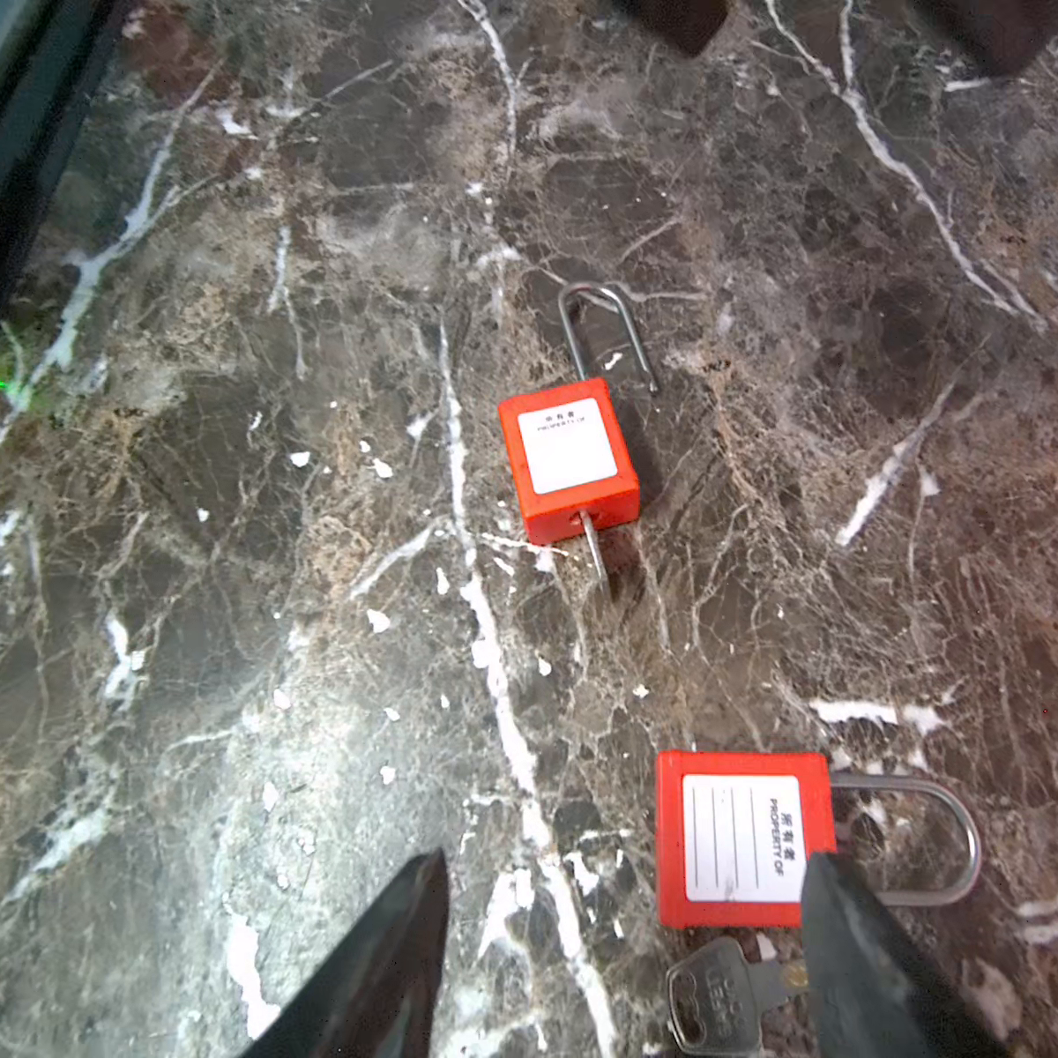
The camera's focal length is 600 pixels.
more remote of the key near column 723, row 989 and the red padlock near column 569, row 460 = red padlock
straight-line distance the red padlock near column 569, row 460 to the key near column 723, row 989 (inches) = 6
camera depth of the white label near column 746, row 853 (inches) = 6
